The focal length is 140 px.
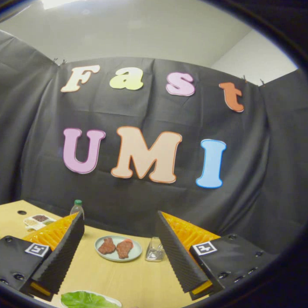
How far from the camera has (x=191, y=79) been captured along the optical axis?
0.829 metres

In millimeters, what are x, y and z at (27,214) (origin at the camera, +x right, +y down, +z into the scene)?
(-624, 363, 447)

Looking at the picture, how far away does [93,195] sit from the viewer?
0.738 meters

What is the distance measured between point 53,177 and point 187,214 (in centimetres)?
86.5

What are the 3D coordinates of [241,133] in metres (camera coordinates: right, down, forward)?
(0.584, -0.155, 0.794)

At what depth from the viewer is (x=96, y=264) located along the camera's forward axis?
322 mm

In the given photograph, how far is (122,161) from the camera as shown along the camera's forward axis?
753mm

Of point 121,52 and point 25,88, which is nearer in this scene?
point 25,88

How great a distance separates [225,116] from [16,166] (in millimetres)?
1494

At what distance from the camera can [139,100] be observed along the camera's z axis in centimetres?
79.2

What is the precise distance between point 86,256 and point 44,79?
1436 millimetres

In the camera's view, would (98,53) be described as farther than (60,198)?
Yes

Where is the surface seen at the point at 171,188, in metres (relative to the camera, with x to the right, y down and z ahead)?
(0.098, 0.210, 0.744)

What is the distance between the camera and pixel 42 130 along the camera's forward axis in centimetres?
77.2

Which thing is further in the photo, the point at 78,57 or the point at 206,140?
the point at 78,57

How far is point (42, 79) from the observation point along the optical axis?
0.764m

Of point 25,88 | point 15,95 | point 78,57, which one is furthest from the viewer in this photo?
point 78,57

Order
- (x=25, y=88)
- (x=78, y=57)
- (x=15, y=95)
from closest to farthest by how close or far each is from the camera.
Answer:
(x=15, y=95) < (x=25, y=88) < (x=78, y=57)

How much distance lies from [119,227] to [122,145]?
1.835ft

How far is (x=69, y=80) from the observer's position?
0.821 metres

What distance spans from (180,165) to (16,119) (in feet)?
3.837

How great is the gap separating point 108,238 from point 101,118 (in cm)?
74.7

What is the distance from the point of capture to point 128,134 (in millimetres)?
767
